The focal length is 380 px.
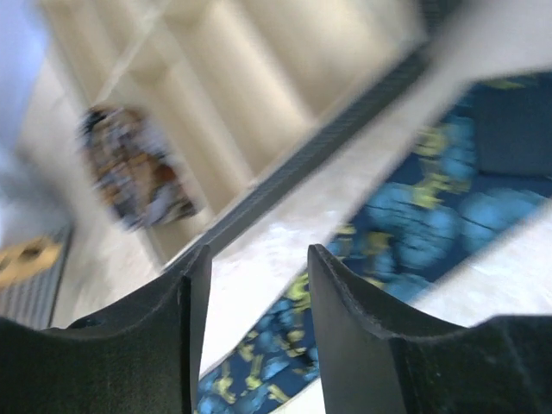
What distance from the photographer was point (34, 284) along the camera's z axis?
45.2cm

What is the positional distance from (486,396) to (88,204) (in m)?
0.479

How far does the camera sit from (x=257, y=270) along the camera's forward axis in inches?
12.37

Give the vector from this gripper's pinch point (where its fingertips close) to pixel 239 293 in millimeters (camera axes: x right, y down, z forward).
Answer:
(-26, 58, 178)

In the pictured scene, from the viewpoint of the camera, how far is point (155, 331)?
0.073 metres

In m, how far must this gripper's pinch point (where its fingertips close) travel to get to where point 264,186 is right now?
0.109

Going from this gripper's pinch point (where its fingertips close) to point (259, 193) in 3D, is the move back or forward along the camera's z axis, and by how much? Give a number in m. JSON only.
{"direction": "forward", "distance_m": 0.109}

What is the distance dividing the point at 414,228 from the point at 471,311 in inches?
2.36

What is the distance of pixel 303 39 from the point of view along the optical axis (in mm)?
264

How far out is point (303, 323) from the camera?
283 mm

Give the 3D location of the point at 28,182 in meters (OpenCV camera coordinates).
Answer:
(-0.317, -0.032, 0.466)

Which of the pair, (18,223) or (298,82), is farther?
(18,223)

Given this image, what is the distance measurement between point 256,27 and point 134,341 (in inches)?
9.50

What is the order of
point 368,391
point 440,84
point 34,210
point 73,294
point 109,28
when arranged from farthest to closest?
point 73,294
point 34,210
point 109,28
point 440,84
point 368,391

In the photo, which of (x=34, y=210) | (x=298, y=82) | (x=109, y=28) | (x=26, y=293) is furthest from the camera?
(x=26, y=293)

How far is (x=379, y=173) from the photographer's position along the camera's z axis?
0.821 feet

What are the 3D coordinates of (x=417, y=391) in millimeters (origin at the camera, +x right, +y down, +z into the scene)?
(21, 27, 55)

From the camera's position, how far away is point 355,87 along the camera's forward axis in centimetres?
20.1

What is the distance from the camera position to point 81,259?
1.534ft

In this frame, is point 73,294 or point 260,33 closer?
point 260,33

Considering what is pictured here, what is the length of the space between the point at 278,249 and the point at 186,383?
20.1 cm

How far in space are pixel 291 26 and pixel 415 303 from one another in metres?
0.208

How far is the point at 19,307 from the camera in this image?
1.462 ft

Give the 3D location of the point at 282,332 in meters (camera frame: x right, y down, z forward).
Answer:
(0.005, 0.099, 0.293)

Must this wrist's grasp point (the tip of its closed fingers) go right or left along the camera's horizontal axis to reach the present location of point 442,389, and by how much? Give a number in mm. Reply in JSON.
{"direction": "right", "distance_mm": 28}

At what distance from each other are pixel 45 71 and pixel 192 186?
0.346 metres

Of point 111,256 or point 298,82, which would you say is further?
point 111,256
